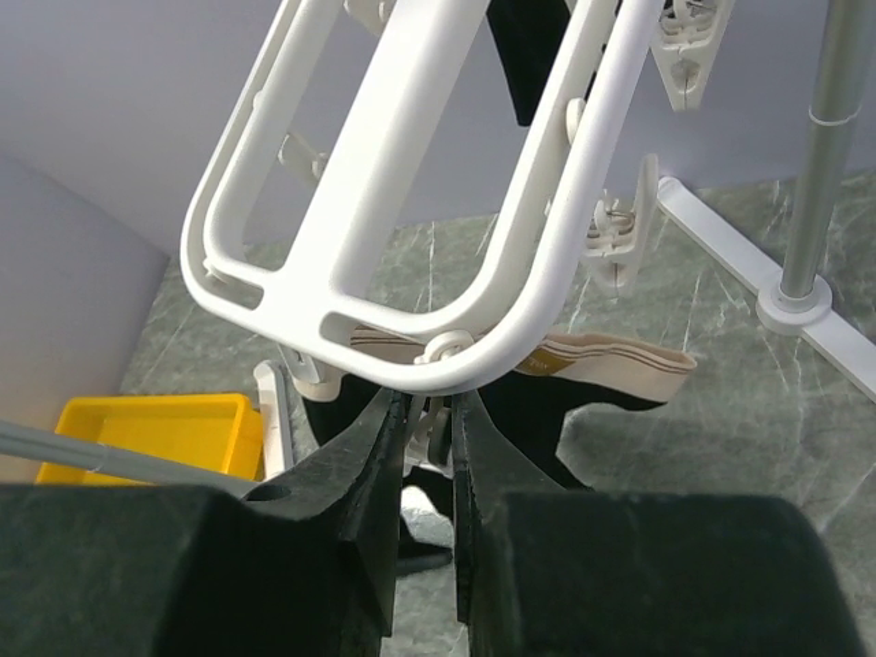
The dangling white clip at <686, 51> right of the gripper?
yes

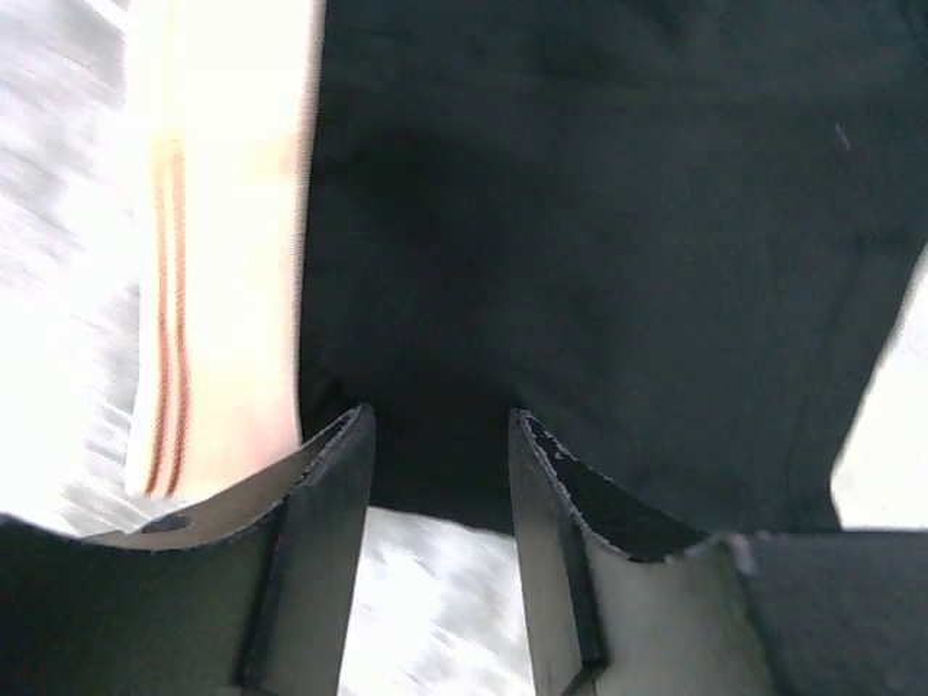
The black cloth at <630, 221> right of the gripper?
yes

